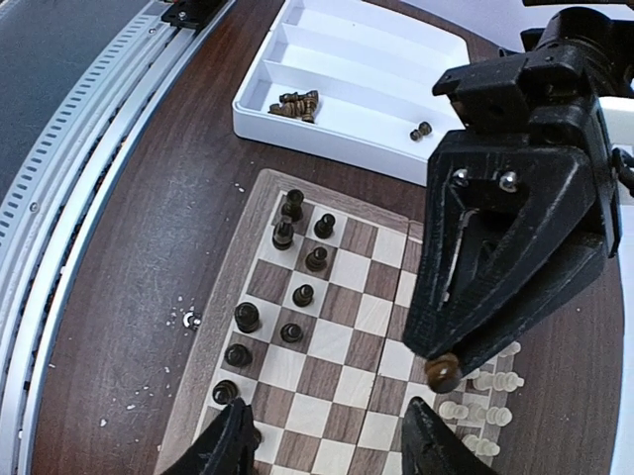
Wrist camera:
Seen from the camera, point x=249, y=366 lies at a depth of 0.23m.
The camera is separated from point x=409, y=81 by 0.41m.
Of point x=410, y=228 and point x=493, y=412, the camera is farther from point x=410, y=228.
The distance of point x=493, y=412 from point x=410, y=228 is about 0.18m.
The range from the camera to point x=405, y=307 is 0.28m.
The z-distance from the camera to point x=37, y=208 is 0.25m.
